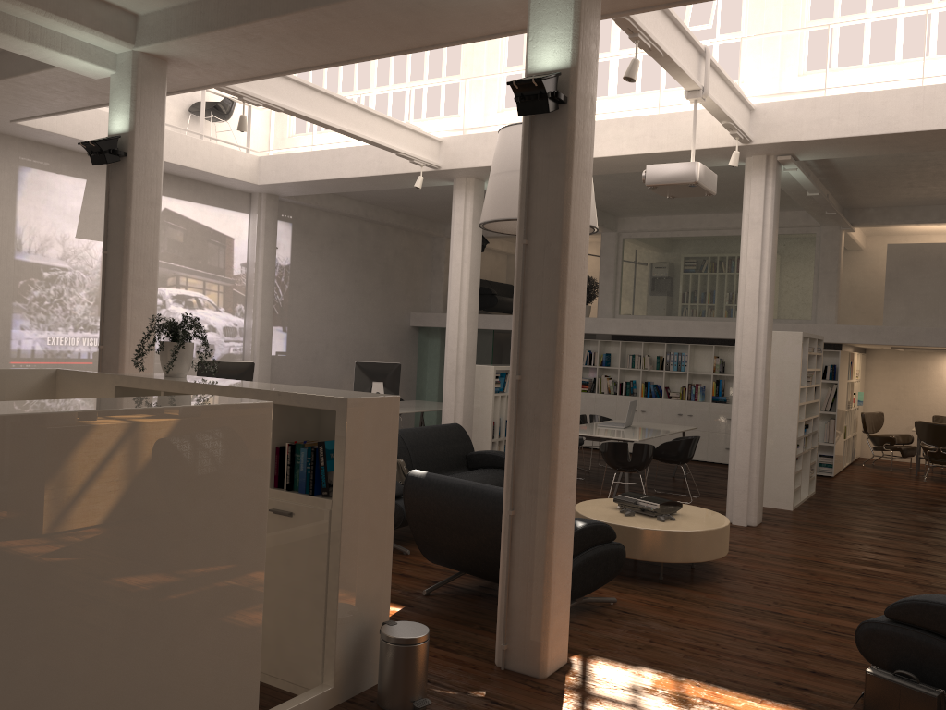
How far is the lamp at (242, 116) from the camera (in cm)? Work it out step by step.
Endpoints: (245, 103), (240, 132)
Physical size ~ 34.3 cm
Size in the image = sqrt((245 - 240)**2 + (132 - 103)**2) = 29 px
Focal length ~ 820 px
Distance = focal length * physical size / size in the image = 820 * 34.3 / 29 = 969.9 cm
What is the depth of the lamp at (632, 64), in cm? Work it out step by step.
Endpoints: (637, 41), (623, 79)
Physical size ~ 35.5 cm
Size in the image = sqrt((637 - 623)**2 + (79 - 41)**2) = 40 px
Distance = focal length * physical size / size in the image = 820 * 35.5 / 40 = 727.8 cm
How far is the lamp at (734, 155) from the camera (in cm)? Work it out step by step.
Endpoints: (737, 139), (729, 166)
Physical size ~ 34.7 cm
Size in the image = sqrt((737 - 729)**2 + (166 - 139)**2) = 28 px
Distance = focal length * physical size / size in the image = 820 * 34.7 / 28 = 1016.2 cm
